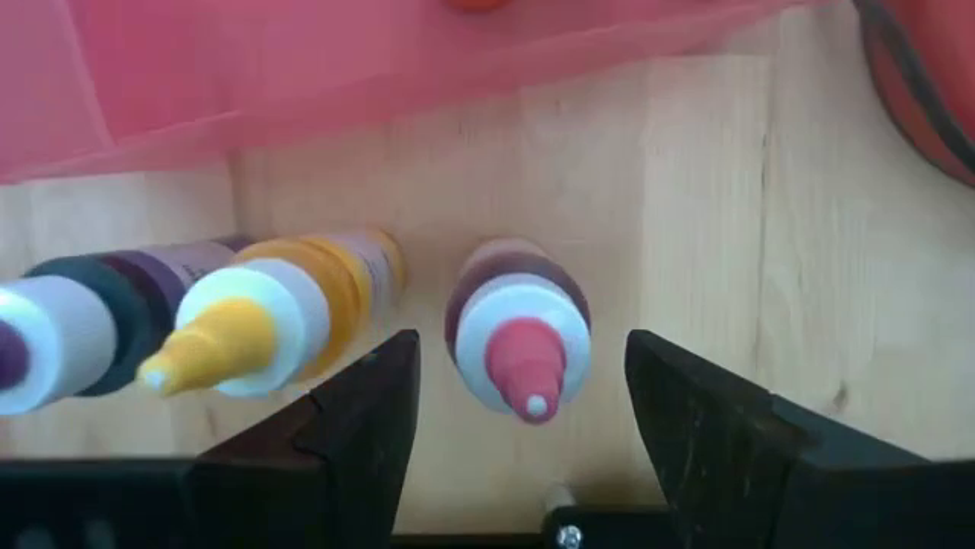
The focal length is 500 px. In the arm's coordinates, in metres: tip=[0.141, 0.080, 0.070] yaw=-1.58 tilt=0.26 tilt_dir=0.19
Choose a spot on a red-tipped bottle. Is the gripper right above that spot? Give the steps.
Red-tipped bottle: pixel (515, 343)
Spot straight below the gripper: (534, 357)
Error right in the picture ≈ -0.004 m
Error up in the picture ≈ 0.008 m
Picture right, in the arm's axes = (cos(yaw), sin(yaw)) = (cos(-1.58), sin(-1.58)) = (-0.009, -1.000)
Picture up, in the arm's axes = (-sin(yaw), cos(yaw)) = (1.000, -0.009)
Move = error right × picture right + error up × picture up = -0.004 × (-0.009, -1.000) + 0.008 × (1.000, -0.009) = (0.008, 0.004) m
Target = tip + move = (0.141, 0.080) + (0.008, 0.004) = (0.149, 0.084) m
Distance to move = √(0.008² + 0.004²) = 0.009 m
Lined up (within 0.02 m)? 0.009 < 0.02, so yes
